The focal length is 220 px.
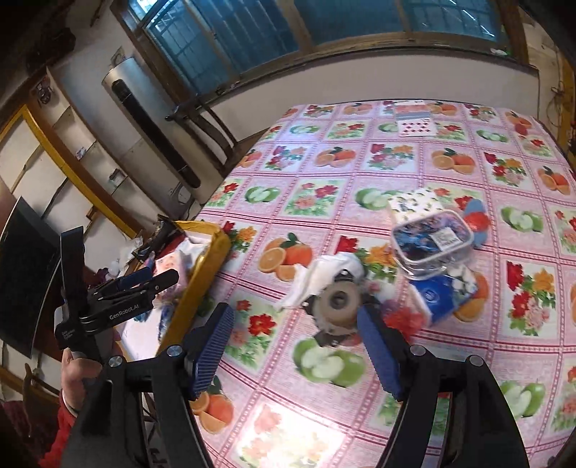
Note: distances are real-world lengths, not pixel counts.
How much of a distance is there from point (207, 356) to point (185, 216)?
2.461m

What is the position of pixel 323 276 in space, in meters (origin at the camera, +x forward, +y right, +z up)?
(0.237, 0.032, -0.031)

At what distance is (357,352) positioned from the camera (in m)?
0.217

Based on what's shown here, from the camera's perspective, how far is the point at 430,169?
0.313 meters

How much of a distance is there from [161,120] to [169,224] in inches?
64.75

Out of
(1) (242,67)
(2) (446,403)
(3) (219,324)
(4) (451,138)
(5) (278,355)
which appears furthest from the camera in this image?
(1) (242,67)

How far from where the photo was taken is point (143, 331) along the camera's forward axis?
354 mm

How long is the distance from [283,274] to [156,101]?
6.493 ft

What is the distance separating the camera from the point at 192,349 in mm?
72

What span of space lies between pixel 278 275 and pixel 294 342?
10.4 cm

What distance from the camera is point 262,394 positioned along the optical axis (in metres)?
0.223

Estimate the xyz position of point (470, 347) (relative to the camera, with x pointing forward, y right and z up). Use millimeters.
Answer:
(162, 188, -106)

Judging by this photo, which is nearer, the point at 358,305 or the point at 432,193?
the point at 358,305

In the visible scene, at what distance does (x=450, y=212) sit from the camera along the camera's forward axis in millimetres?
221

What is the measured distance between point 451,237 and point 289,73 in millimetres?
1416

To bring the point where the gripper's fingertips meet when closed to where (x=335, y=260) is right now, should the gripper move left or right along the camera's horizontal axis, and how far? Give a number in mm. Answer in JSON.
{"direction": "right", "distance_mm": 44}

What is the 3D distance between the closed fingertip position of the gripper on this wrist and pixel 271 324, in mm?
165

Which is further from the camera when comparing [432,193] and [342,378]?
[432,193]

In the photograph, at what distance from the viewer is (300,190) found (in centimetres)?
41.3

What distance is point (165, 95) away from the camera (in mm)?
1413

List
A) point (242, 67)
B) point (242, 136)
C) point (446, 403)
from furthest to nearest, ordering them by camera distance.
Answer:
point (242, 136) → point (242, 67) → point (446, 403)

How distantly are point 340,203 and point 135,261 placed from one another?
5.909ft

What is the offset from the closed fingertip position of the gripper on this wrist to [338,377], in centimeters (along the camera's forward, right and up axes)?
(7.9, 4.7, -10.4)

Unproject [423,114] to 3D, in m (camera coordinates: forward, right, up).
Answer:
(0.387, 0.306, 0.316)

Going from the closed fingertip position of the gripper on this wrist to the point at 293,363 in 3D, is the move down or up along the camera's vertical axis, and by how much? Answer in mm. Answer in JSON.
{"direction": "down", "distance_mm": 99}

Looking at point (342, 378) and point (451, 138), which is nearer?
point (342, 378)

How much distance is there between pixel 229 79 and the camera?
135.3 cm
